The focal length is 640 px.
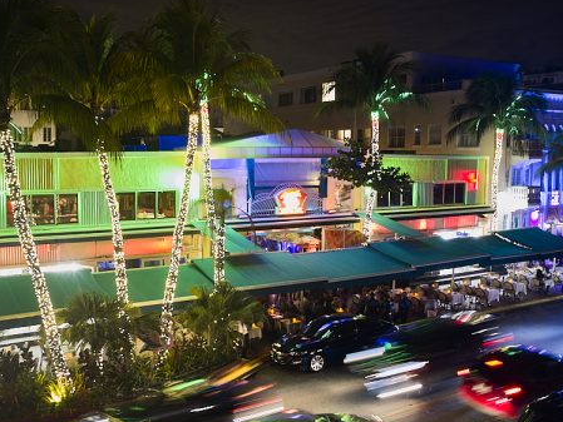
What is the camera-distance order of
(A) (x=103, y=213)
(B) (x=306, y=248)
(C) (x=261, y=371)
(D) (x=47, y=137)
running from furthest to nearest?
(D) (x=47, y=137), (B) (x=306, y=248), (A) (x=103, y=213), (C) (x=261, y=371)

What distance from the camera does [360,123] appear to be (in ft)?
148

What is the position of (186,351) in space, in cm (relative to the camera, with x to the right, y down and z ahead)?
(-271, 400, 1812)

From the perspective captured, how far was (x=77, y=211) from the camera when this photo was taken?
74.1ft

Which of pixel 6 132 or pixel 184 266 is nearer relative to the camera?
pixel 6 132

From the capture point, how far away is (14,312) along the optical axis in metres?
16.2

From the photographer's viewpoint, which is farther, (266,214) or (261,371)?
(266,214)

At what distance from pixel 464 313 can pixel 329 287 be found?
4.72 m

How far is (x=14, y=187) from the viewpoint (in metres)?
15.2

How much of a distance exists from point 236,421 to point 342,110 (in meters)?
34.0

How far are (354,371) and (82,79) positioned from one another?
1119 centimetres

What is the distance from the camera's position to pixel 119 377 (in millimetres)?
16262

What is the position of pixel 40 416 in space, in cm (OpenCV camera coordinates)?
(-559, 478, 1463)

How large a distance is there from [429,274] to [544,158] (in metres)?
15.2

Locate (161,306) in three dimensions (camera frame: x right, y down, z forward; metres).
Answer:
(-3.57, 2.82, 18.81)

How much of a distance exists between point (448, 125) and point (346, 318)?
22.4 m

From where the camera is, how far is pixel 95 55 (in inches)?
640

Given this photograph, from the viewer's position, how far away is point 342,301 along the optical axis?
25.8m

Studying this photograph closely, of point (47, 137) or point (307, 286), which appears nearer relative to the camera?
point (307, 286)

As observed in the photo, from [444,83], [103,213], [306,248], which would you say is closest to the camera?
[103,213]

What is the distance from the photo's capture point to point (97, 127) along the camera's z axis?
15.7 meters

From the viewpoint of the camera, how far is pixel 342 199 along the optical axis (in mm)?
30148

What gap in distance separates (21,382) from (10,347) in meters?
2.88
